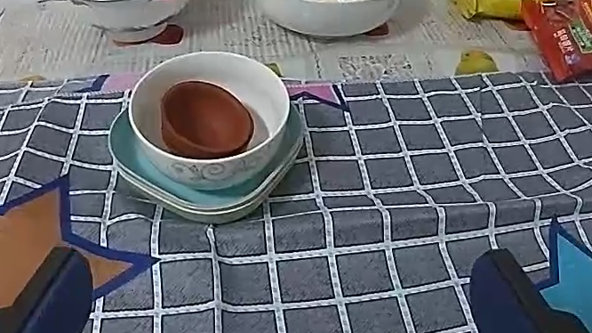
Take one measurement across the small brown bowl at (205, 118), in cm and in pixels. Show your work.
Physical size ≈ 7.4 cm
Opposite edges: (160, 119), (253, 119)
Size in pixels = 253 - 160 = 93 px
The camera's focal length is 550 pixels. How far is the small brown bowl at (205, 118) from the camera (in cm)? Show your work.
Distance from the camera = focal length · physical size / size in pixels = 550 · 7.4 / 93 = 43.8 cm
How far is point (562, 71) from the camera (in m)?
0.552
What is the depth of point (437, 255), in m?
0.390
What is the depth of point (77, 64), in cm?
58.3
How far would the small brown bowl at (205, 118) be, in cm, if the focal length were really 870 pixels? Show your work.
Distance from the camera = focal length · physical size / size in pixels = 870 · 7.4 / 93 = 69.2 cm
